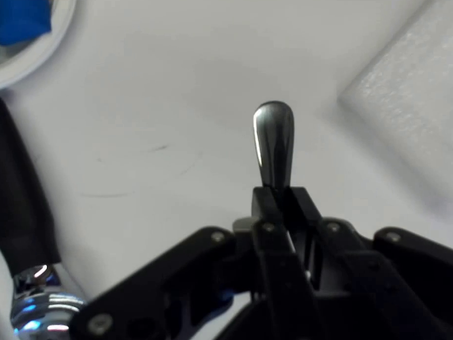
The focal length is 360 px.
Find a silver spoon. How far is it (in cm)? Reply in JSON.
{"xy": [274, 136], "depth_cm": 17.1}
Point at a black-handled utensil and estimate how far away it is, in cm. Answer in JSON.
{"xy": [9, 185], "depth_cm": 22.5}
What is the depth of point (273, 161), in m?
0.172
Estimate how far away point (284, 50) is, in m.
0.269
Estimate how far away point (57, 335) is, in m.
0.217
